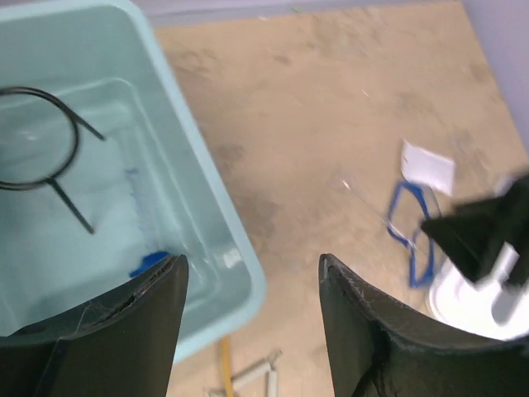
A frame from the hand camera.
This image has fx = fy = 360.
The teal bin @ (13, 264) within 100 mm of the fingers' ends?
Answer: No
